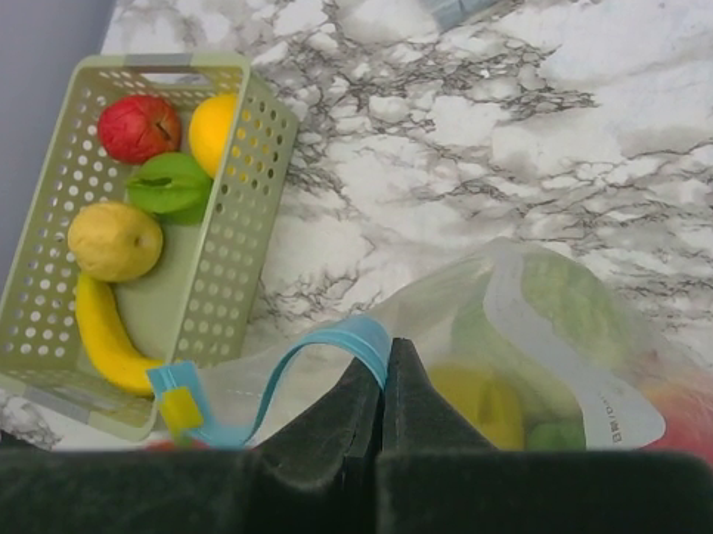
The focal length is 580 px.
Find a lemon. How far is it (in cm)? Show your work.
Pixel: (208, 133)
Edge pixels: (201, 166), (217, 97)
Apparent size = sqrt((217 - 201)^2 + (166 - 97)^2) = 71 px
True size: about 5.8 cm
Distance from the camera = focal length * true size / apparent size = 580 * 5.8 / 71 = 47.4 cm
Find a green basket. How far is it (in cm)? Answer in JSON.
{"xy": [185, 311], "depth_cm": 41.0}
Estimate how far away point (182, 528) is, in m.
0.03
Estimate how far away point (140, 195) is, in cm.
49.9
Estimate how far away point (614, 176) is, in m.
0.39
